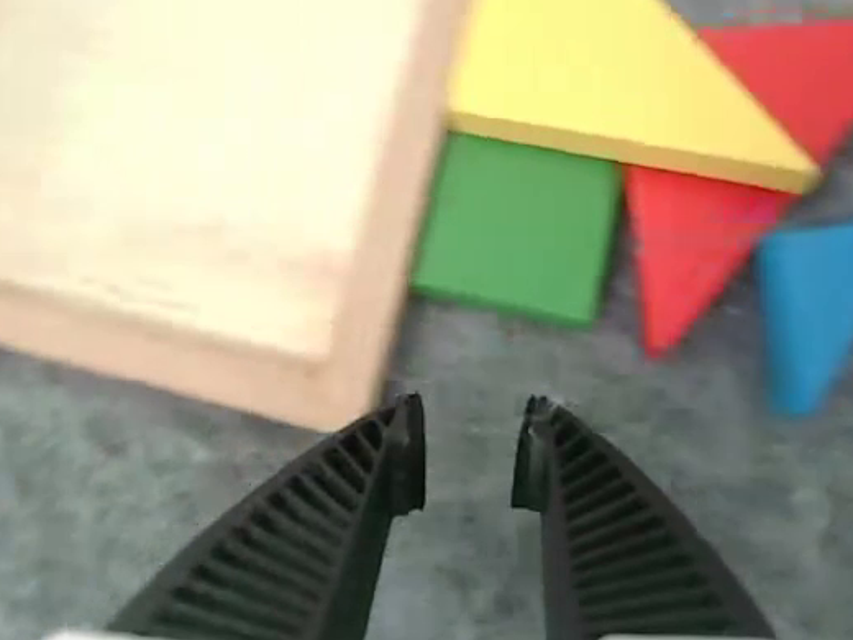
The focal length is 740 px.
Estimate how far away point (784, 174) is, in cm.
14.4
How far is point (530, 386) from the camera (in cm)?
14.9
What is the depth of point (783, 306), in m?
0.143
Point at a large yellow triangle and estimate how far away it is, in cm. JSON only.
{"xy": [592, 46], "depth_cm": 15.6}
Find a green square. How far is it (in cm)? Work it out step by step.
Location: (519, 225)
Edges: (429, 209), (613, 247)
Apparent size = √((613 - 429)² + (247 - 209)²) = 188 px
Physical size ≈ 3.7 cm
Depth = focal length × physical size / apparent size = 740 × 3.7 / 188 = 14.6 cm
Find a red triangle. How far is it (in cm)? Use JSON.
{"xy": [814, 64], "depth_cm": 15.7}
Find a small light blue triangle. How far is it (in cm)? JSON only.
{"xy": [822, 294], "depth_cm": 14.1}
